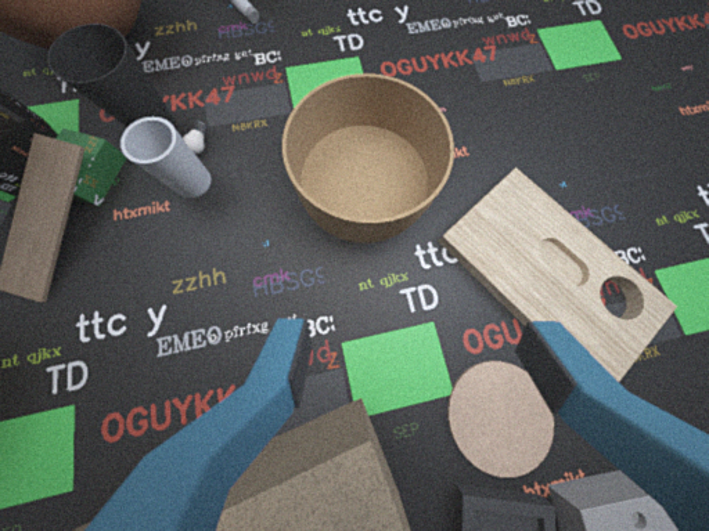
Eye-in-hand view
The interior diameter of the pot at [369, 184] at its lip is 14.3 centimeters.
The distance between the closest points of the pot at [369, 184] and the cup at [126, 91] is 14.0 centimeters.
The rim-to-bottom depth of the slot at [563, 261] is 0.8 centimeters.
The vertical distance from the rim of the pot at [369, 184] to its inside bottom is 5.9 centimeters.
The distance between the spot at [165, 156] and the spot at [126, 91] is 7.8 centimeters.
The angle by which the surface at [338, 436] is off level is 90 degrees.
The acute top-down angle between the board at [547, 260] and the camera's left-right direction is 47 degrees.
